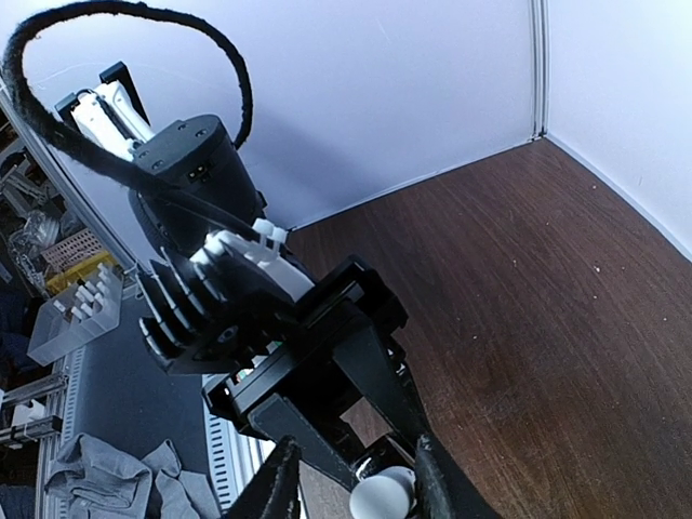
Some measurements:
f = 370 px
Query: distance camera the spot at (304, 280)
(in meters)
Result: Approximately 0.161 m.
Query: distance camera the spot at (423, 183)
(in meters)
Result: Approximately 0.732 m.
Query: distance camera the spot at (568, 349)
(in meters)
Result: Approximately 0.428 m.
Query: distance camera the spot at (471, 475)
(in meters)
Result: Approximately 0.361 m.
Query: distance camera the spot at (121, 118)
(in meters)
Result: Approximately 0.283 m.
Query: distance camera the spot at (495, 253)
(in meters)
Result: Approximately 0.568 m.
